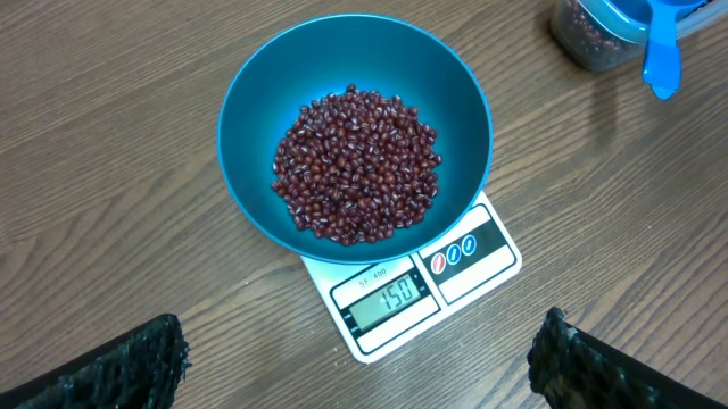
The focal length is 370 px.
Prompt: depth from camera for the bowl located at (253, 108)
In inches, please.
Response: 10.0 inches

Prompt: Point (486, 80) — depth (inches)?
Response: 14.0 inches

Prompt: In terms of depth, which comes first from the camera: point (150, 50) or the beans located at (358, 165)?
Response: the beans located at (358, 165)

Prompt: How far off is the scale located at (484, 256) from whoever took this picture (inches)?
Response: 11.4 inches

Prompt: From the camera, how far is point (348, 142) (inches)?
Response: 10.4 inches

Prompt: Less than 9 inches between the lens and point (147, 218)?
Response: no

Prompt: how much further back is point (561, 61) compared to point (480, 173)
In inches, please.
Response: 5.6 inches

